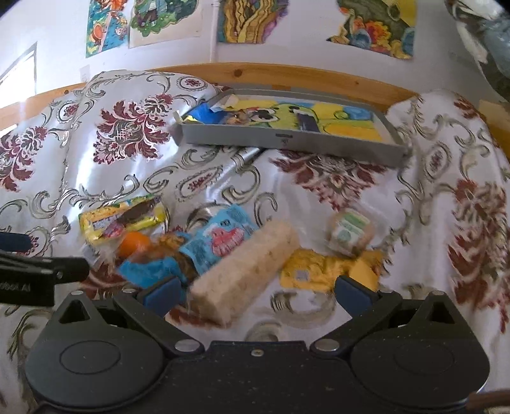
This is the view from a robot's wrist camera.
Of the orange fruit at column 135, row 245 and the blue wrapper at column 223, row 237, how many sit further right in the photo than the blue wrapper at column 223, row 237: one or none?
none
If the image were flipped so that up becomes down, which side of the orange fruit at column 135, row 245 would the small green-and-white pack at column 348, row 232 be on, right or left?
right
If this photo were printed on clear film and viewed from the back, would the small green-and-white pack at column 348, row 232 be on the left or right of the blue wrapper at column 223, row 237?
left
